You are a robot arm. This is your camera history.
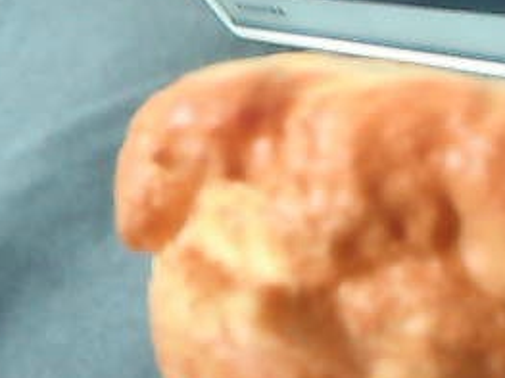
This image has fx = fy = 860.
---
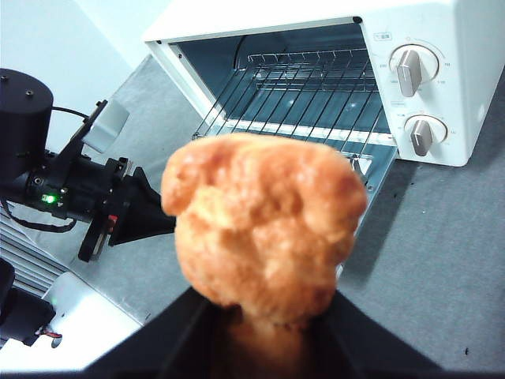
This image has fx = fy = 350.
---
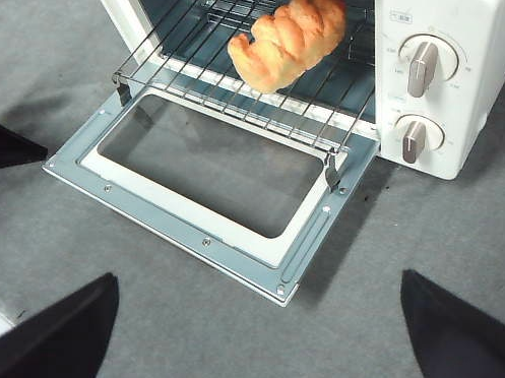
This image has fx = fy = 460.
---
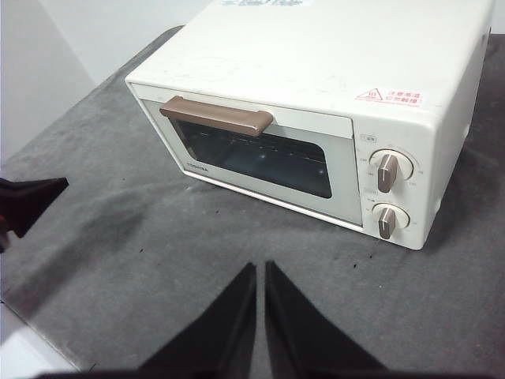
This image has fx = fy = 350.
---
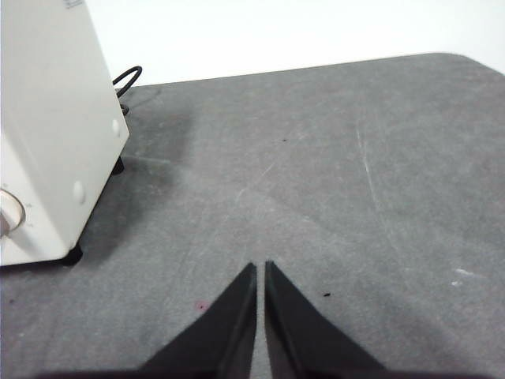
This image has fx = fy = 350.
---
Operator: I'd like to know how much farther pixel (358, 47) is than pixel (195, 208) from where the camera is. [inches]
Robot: ~12.4 inches
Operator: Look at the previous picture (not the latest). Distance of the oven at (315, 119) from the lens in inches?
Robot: ~12.3 inches
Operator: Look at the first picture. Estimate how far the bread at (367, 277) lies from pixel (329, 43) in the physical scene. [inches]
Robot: ~17.5 inches
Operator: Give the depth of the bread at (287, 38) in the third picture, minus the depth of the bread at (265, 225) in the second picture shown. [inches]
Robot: 11.7 inches
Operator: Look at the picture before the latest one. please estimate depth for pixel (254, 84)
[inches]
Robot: ~13.8 inches
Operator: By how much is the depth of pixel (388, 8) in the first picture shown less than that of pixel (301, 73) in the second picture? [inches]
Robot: 4.9 inches
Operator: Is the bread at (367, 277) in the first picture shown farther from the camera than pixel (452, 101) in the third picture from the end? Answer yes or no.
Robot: no
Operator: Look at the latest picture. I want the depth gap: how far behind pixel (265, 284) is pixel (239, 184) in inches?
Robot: ~10.2 inches
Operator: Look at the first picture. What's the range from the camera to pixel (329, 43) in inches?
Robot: ~20.2 inches
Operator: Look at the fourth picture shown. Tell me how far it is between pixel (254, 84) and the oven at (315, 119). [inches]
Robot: ~3.1 inches
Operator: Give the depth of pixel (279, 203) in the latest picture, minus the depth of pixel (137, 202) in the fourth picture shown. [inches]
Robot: -10.0 inches
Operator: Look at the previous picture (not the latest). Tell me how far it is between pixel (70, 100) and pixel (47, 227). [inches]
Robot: ~42.3 inches
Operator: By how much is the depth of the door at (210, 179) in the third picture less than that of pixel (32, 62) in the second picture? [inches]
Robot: 33.2 inches
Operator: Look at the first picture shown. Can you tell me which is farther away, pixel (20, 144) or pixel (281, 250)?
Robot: pixel (20, 144)
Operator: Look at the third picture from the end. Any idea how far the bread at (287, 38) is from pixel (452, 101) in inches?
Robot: ~5.7 inches
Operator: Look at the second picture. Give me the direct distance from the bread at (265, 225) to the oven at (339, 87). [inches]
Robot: ~18.8 inches
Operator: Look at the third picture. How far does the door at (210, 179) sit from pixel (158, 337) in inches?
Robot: ~6.3 inches
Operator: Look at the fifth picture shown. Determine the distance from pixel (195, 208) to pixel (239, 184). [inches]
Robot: ~2.1 inches
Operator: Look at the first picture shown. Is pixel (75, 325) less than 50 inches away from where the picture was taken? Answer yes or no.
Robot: yes
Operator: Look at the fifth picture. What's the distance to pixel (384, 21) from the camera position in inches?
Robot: ~24.8 inches
